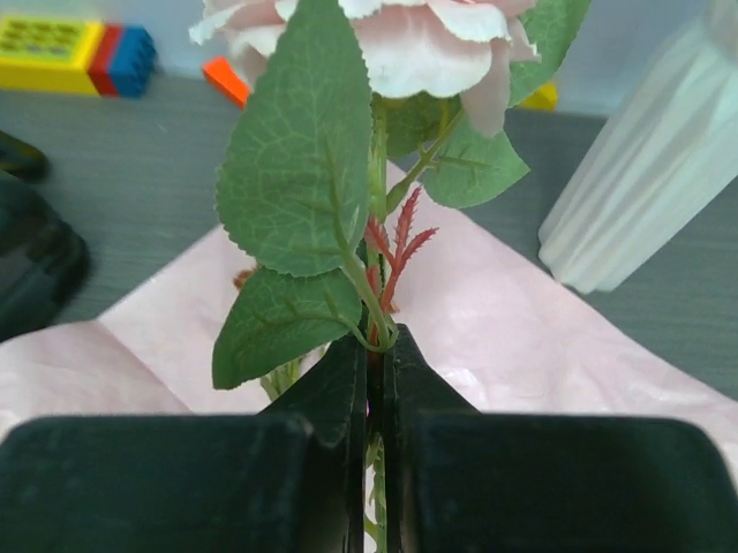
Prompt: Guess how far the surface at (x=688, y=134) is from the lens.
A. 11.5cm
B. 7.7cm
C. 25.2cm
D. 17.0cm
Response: C.

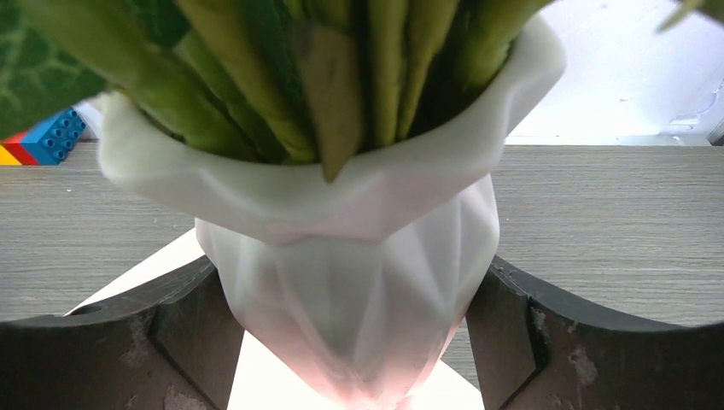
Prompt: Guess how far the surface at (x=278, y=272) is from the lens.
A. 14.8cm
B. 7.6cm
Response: B.

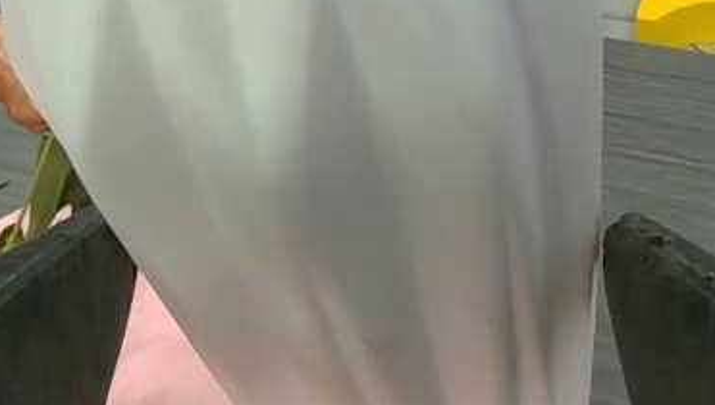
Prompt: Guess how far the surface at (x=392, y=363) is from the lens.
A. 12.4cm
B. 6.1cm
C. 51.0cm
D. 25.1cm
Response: A.

